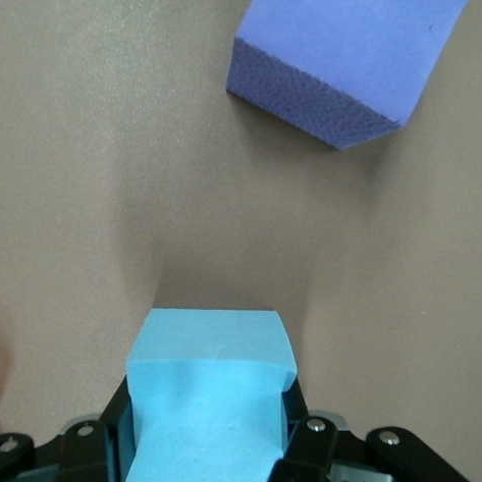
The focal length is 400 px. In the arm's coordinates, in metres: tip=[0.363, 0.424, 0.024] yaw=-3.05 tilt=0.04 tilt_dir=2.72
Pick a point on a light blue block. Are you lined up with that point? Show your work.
Light blue block: pixel (211, 402)
Where the gripper would land: (210, 389)
Gap right in the picture ≈ 0.001 m
Gap up in the picture ≈ 0.013 m, after correcting for the viewing angle (in raw pixels, the point is below the landing spot)
Picture right, in the arm's axes = (cos(yaw), sin(yaw)) = (cos(-3.05), sin(-3.05)) = (-0.996, -0.091)
Picture up, in the arm's axes = (-sin(yaw), cos(yaw)) = (0.091, -0.996)
Move = gap right * picture right + gap up * picture up = 0.001 * (-0.996, -0.091) + 0.013 * (0.091, -0.996) = (0.000, -0.013) m
Goal = tip + move = (0.363, 0.424) + (0.000, -0.013) = (0.363, 0.411) m
Length of the move = sqrt(0.000^2 + (-0.013)^2) = 0.013 m
Lined up (within 0.02 m)? 0.013 < 0.02, so yes
